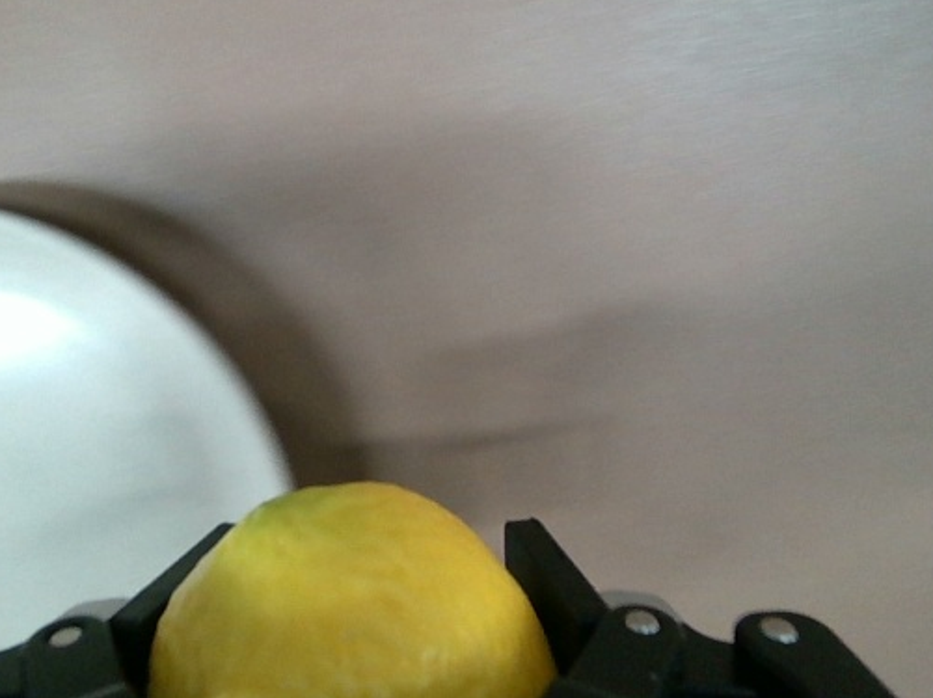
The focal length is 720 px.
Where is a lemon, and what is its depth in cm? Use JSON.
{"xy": [352, 602], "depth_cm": 9.9}
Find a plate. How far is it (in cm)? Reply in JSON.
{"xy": [41, 430], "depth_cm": 22.2}
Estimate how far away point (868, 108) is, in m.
0.19
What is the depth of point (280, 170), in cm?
20.5
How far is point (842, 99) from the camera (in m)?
0.19
